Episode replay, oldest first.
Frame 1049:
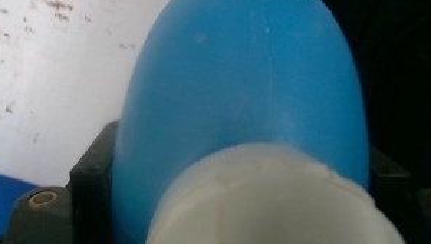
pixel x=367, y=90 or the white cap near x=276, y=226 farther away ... Pixel x=367, y=90.
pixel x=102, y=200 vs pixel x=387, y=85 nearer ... Pixel x=102, y=200.
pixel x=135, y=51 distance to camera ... 32 centimeters.
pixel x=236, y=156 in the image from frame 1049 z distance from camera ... 7 centimeters.
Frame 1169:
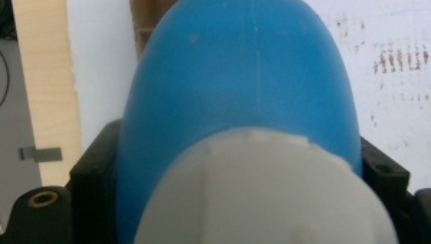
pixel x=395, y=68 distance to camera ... 44 centimeters.
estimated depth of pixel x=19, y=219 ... 7 centimeters.
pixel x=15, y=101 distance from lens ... 109 centimeters.
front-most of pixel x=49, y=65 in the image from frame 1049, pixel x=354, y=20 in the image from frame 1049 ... Pixel x=49, y=65 in the image from frame 1049.
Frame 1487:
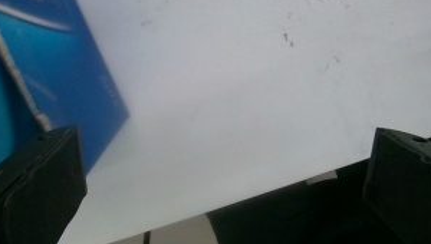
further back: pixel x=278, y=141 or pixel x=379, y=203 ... Pixel x=278, y=141.
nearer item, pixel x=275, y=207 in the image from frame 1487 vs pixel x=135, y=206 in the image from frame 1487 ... Pixel x=135, y=206 in the image from frame 1487.
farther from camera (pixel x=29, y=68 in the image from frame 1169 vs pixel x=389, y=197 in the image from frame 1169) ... Pixel x=29, y=68 in the image from frame 1169.
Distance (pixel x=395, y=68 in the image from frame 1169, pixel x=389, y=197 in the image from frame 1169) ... 41 centimeters.
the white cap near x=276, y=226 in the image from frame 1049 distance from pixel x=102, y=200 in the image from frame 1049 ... 5 centimeters.
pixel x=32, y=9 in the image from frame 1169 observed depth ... 43 centimeters.
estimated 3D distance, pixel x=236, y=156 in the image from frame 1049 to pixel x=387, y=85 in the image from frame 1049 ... 38 centimeters.
